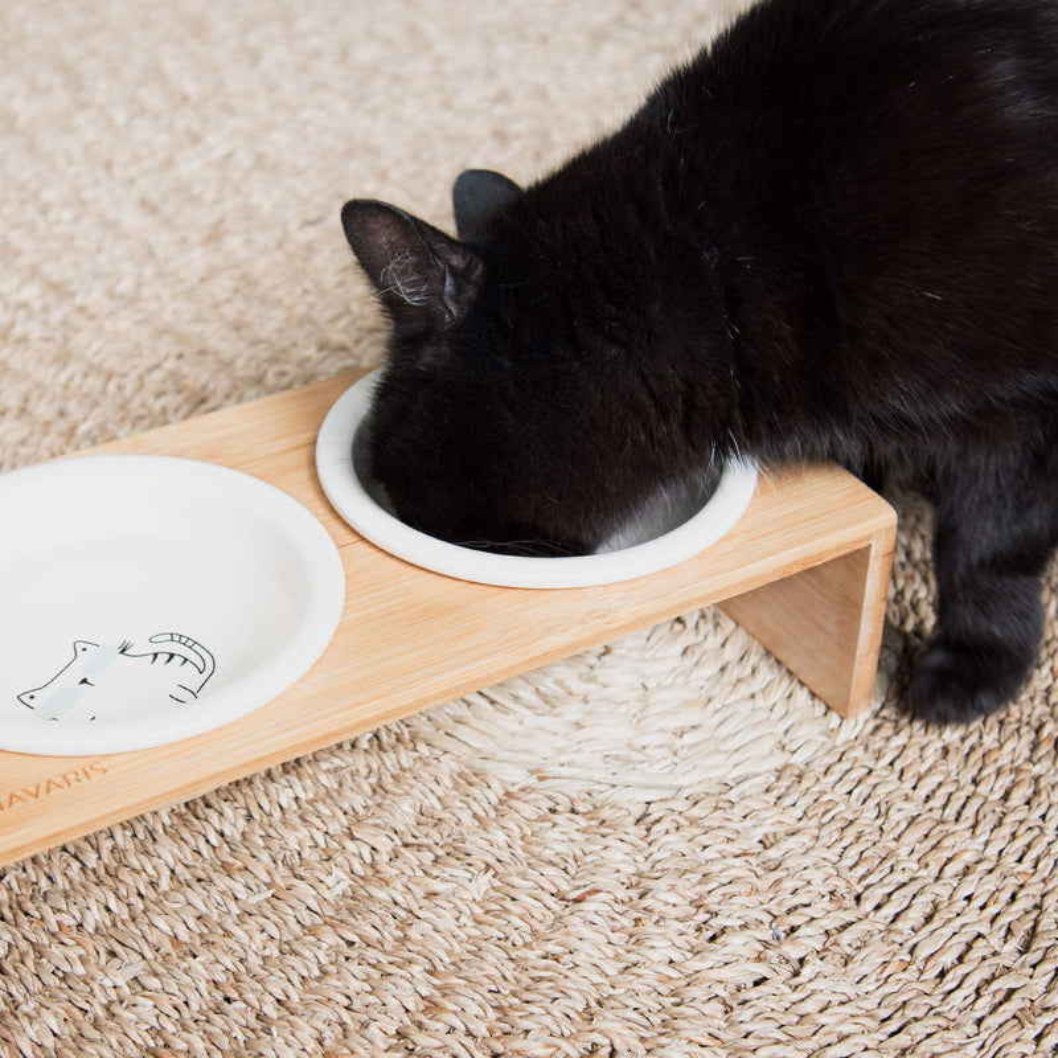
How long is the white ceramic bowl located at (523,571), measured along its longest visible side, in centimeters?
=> 12.2 cm
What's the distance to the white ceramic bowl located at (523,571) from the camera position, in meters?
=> 0.587 m
